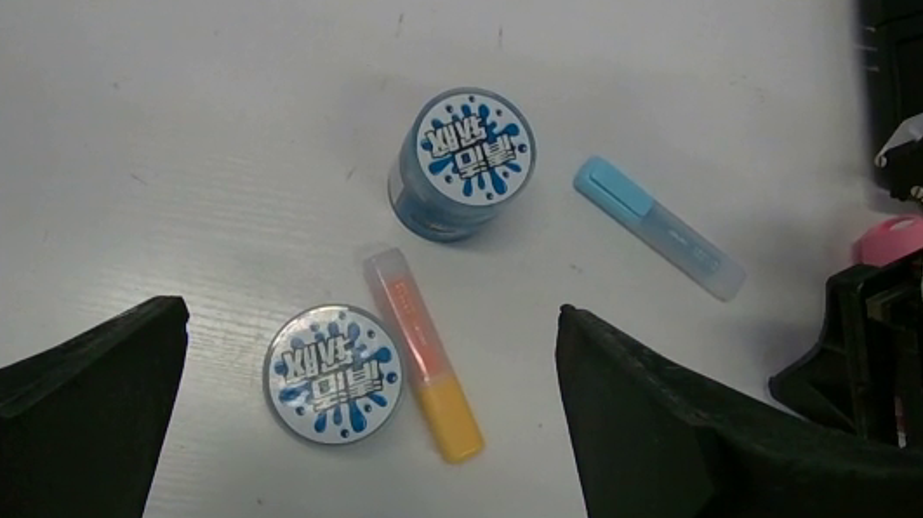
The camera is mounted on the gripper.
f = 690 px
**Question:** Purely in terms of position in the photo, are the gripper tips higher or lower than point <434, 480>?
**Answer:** In the photo, the gripper tips appear higher than point <434, 480>.

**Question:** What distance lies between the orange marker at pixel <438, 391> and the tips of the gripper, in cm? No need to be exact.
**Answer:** 22 cm, roughly.

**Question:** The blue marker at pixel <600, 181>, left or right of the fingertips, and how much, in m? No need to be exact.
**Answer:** It's 0.13 m right.

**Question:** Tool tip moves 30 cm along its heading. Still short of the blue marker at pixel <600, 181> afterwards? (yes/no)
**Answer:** no

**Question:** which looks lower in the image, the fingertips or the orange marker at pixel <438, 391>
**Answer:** The orange marker at pixel <438, 391> is lower in the image.

